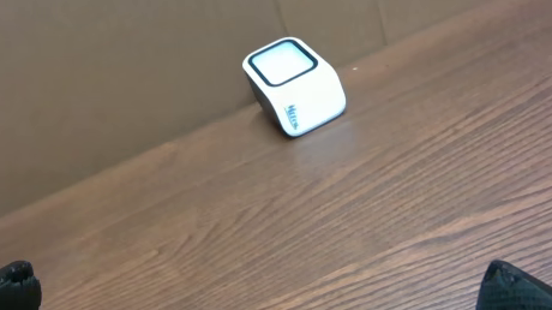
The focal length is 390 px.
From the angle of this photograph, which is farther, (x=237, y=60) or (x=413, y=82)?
(x=237, y=60)

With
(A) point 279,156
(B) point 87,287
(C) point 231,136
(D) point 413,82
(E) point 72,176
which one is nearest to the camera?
(B) point 87,287

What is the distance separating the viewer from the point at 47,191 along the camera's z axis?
25.71 inches

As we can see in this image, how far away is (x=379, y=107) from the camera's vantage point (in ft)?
1.59

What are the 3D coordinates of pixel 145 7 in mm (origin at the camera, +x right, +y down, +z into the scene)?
(-188, -212, 541)

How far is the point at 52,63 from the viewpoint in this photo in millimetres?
549

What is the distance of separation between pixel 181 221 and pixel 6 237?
31.6cm

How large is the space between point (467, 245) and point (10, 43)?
24.17 inches

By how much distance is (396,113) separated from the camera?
18.25 inches

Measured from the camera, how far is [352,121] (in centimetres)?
48.1

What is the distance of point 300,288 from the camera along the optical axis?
0.997ft

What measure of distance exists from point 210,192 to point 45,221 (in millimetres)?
275

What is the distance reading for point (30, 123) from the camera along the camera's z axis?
0.59m

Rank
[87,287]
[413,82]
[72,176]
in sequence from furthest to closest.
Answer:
[72,176], [413,82], [87,287]

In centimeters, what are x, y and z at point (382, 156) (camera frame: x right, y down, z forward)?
(10.6, 0.2, 40.7)

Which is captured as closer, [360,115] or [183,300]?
[183,300]

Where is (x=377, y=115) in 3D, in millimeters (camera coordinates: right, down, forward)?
(118, -46, 473)

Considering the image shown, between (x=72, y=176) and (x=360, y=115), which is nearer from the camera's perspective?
(x=360, y=115)

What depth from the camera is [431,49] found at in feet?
1.87

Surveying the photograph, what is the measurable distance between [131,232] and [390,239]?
11.34 inches

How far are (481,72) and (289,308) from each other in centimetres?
36.1

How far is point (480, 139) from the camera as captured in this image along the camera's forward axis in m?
0.38

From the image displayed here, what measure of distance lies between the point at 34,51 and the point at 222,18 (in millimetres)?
283
